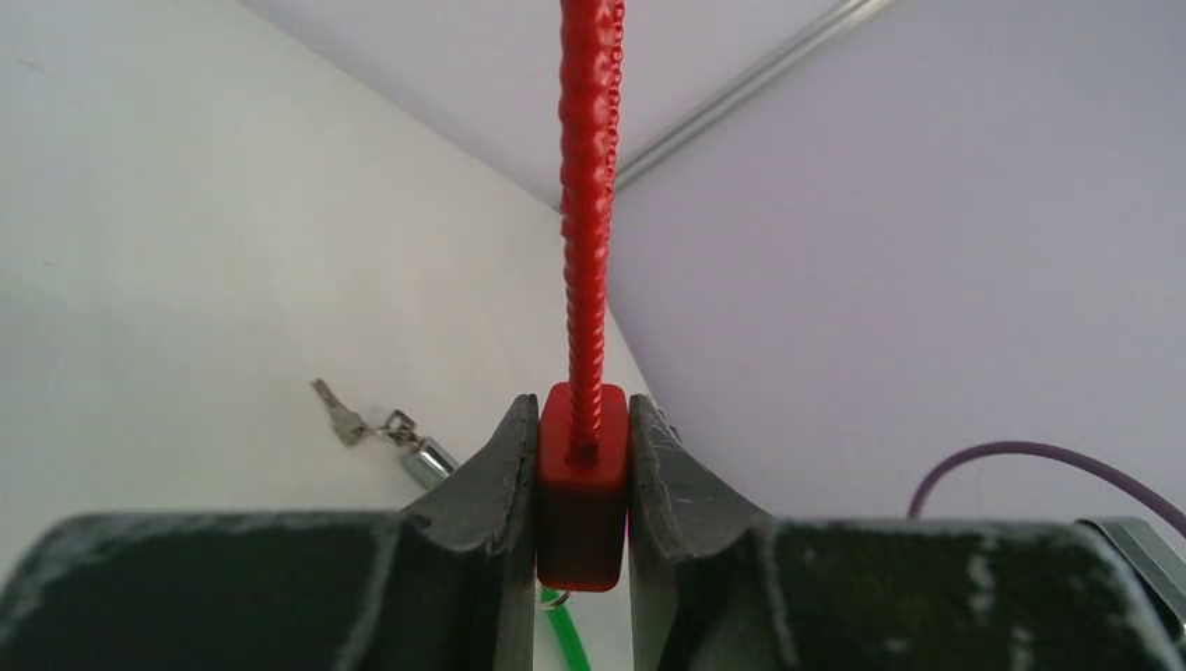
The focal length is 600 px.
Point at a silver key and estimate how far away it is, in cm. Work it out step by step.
Location: (347, 425)
Edge pixels: (318, 397), (361, 439)
Apparent size = sqrt((361 - 318)**2 + (439 - 397)**2) = 60 px
True size ~ 3.2 cm
Depth = focal length * true size / apparent size = 600 * 3.2 / 60 = 32.0 cm
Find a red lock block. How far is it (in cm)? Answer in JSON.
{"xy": [582, 489], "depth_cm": 10.7}
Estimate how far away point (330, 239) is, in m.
0.40
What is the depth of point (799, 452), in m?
0.77
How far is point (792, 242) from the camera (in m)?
0.80
